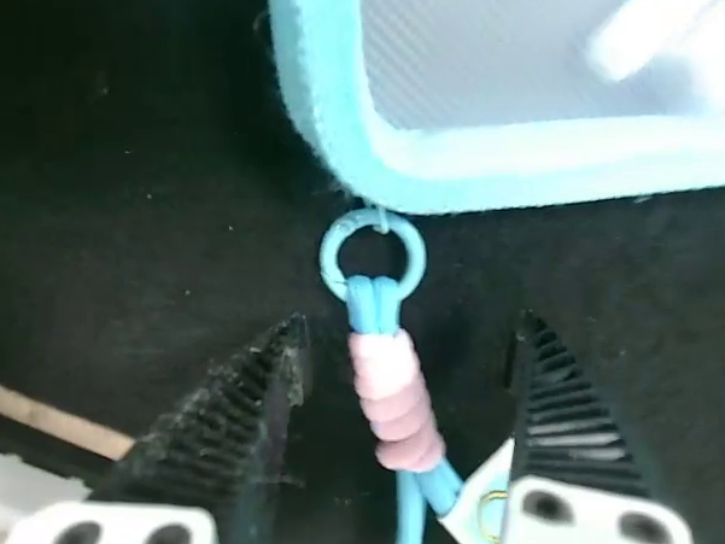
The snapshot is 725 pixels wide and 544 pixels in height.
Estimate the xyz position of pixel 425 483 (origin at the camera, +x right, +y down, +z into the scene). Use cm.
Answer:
(1.7, 5.8, 15.2)

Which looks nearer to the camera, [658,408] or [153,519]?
[153,519]

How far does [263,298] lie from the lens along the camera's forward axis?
0.136m

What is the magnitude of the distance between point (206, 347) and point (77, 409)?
0.035 metres

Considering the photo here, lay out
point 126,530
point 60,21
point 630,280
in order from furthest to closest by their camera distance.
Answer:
1. point 630,280
2. point 60,21
3. point 126,530

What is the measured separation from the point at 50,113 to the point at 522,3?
103 mm

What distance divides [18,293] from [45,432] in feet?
0.116

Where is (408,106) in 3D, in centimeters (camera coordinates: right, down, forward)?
(1.0, -3.7, 12.3)

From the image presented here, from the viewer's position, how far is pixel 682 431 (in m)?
0.168

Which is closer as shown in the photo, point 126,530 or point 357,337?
point 126,530

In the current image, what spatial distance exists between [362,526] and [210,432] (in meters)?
0.086

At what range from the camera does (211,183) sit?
0.124 m

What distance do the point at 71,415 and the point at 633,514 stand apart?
12.5cm

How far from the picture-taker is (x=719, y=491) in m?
0.179

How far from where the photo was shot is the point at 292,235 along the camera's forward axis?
0.131m

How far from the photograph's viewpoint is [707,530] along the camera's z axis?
0.184 m

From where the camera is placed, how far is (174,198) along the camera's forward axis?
124 millimetres

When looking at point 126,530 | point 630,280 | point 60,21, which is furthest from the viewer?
point 630,280

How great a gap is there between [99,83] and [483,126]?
0.084 meters

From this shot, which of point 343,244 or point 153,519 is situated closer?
point 153,519

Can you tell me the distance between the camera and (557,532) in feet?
0.241

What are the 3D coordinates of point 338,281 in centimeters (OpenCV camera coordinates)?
(-0.6, 0.2, 13.4)

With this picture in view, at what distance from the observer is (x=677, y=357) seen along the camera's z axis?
6.22 inches
